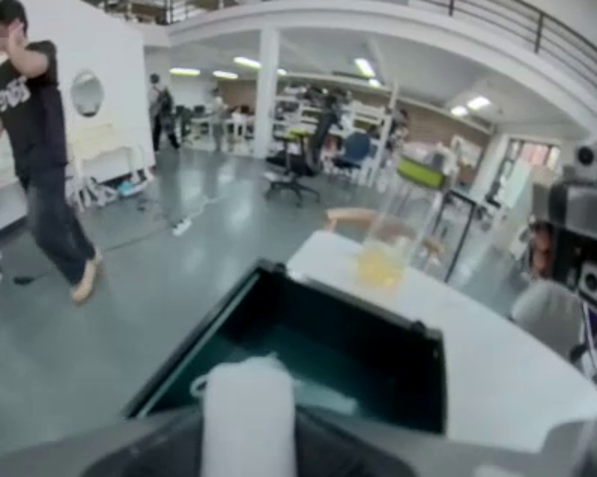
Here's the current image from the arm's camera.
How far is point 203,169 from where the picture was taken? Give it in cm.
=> 326.8 centimetres
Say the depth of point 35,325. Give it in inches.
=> 25.5 inches
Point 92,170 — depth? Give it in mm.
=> 2080 millimetres
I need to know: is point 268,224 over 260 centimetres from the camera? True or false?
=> false
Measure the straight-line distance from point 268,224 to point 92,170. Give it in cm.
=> 227.9 centimetres
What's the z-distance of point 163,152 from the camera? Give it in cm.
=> 410.3 centimetres
